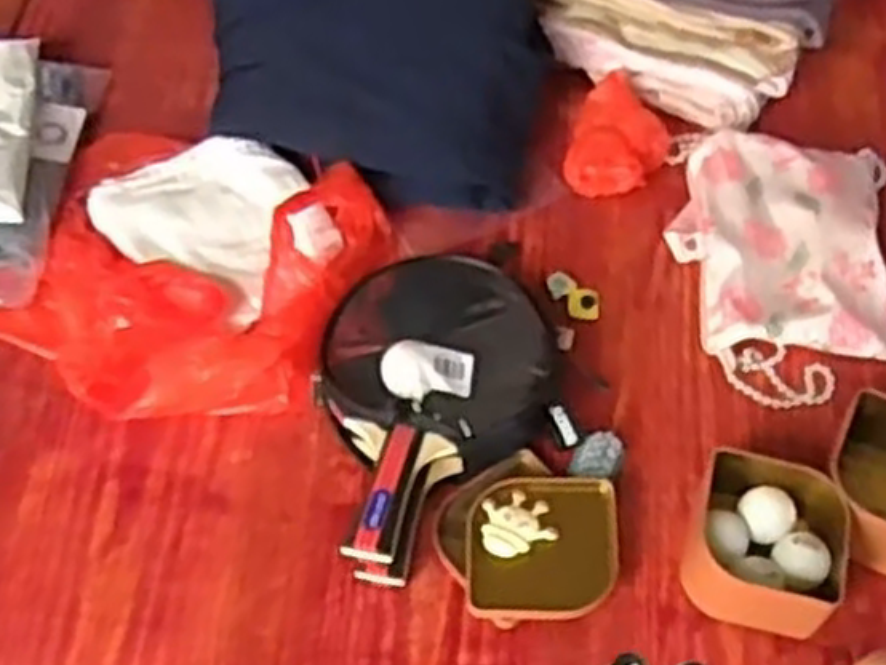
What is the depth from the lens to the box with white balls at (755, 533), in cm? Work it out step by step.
Edges: (792, 462), (749, 630)
Real size across the view ≈ 11.7 cm
Size in pixels = sqrt((792 - 749)^2 + (630 - 462)^2) = 173 px
Focal length ≈ 1180 px
Distance from the camera = focal length * real size / size in pixels = 1180 * 11.7 / 173 = 79.8 cm
